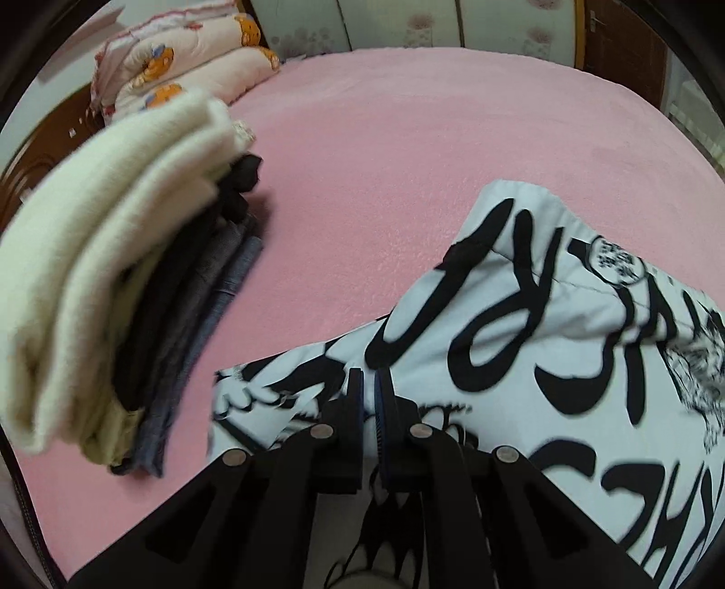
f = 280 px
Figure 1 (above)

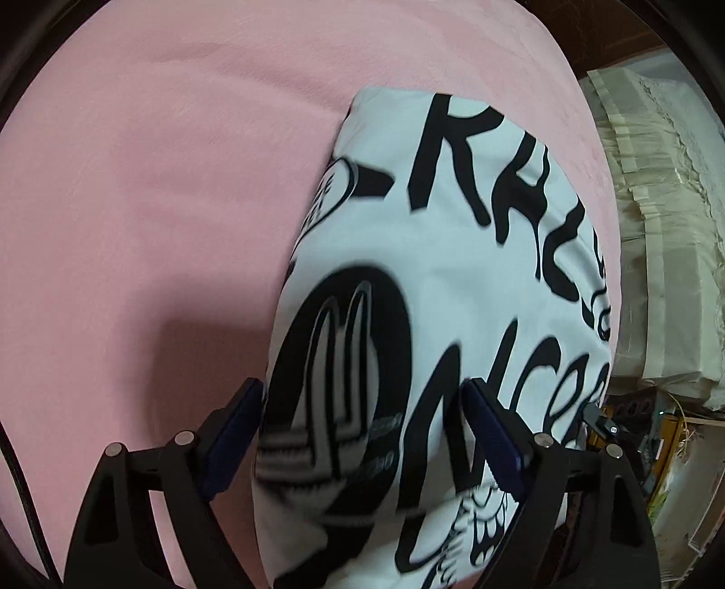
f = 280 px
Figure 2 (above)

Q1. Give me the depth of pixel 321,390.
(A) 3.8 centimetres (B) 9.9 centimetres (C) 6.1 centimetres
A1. B

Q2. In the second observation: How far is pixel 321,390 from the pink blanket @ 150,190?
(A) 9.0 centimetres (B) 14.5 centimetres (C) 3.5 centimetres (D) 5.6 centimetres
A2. B

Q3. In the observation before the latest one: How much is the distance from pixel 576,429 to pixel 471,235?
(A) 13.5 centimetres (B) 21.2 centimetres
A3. A

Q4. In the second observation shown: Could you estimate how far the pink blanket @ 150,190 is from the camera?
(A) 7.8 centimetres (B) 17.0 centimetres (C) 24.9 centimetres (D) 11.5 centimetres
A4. D

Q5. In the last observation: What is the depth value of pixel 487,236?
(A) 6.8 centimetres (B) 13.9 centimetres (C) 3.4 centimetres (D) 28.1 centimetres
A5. B

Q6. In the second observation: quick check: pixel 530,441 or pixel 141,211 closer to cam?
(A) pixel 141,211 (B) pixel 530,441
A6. B

